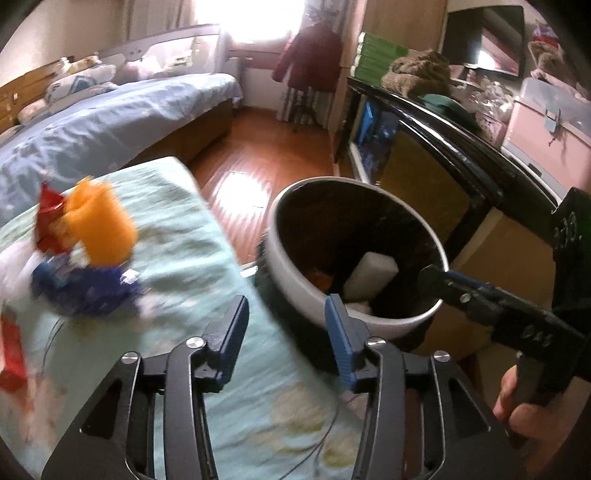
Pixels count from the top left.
Out of the spot at pixel (317, 321) and the spot at pixel (286, 110), the one further from the camera is the spot at pixel (286, 110).
The 3D distance between the spot at pixel (278, 259) and the spot at pixel (438, 98) comes to 732 mm.
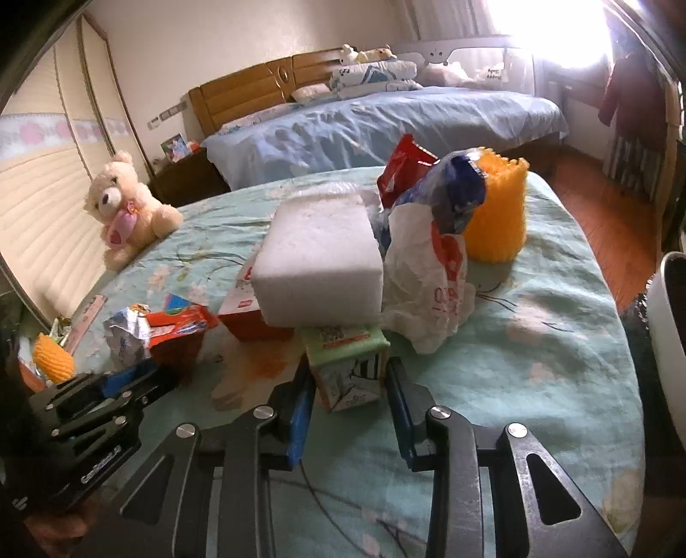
Out of the spot at pixel (343, 456) and the spot at pixel (405, 382), the one further from the camera is the spot at pixel (343, 456).
The 3D distance between the spot at pixel (166, 160) and the spot at pixel (476, 289) comes to 2582 mm.
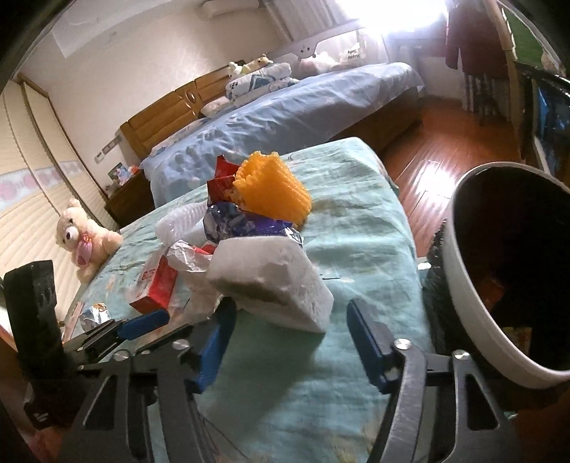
Out of the spot at pixel (400, 281) and the spot at pixel (104, 210), the one further from the camera is the spot at pixel (104, 210).
The 3D distance between the spot at pixel (385, 406) and the spot at pixel (130, 120) comes to 2793 mm.
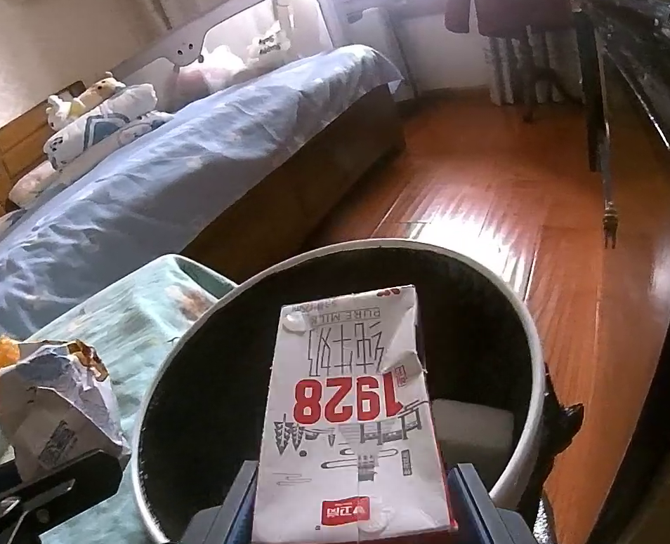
Out of the spot at pixel (385, 215) and the spot at pixel (548, 34), the one further from the camera is the spot at pixel (548, 34).
The 3D distance between the spot at pixel (462, 250) and the spot at pixel (548, 34) comes to 1506 mm.
